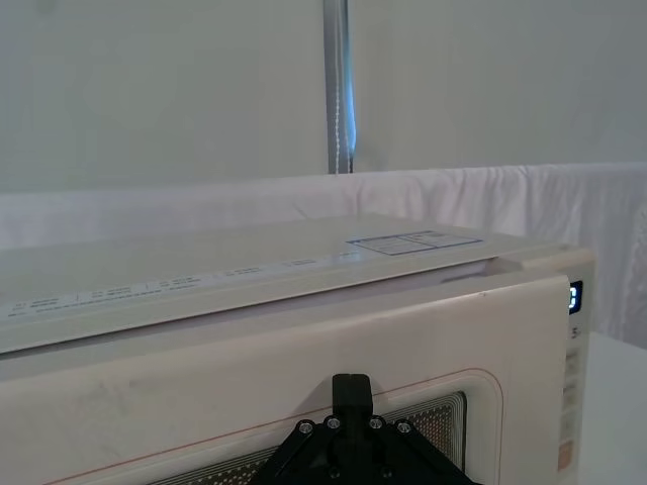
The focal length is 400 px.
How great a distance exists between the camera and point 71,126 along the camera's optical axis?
646 mm

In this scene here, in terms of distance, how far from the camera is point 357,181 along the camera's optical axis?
0.591m

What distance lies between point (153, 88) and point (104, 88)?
0.075 metres

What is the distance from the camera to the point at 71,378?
13.8 cm

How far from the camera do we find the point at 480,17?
0.935 meters

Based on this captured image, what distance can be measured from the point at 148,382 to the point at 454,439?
0.523 feet

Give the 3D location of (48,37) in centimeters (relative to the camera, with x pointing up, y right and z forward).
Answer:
(31.9, -43.2, 61.7)

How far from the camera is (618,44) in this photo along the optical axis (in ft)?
3.750

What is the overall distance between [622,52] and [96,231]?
1.432m

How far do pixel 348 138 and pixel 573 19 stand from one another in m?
0.753

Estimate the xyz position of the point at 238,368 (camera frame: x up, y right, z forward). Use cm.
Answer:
(-5.0, -3.5, 15.9)

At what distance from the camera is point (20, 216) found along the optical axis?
431mm

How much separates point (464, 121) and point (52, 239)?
879 mm

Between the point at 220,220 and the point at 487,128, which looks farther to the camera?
the point at 487,128

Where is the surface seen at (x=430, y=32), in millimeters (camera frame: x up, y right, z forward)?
(471, 232, 889)

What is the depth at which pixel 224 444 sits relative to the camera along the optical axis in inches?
6.28

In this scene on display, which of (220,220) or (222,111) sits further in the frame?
(222,111)

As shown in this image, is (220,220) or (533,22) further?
(533,22)

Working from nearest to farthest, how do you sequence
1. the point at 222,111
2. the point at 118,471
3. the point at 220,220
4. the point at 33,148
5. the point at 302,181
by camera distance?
the point at 118,471 → the point at 220,220 → the point at 302,181 → the point at 33,148 → the point at 222,111

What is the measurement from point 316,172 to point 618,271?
73.9cm

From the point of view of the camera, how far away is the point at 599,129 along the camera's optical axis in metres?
1.176

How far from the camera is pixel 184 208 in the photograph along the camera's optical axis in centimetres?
49.0

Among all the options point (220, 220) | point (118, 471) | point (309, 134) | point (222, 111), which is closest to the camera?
point (118, 471)
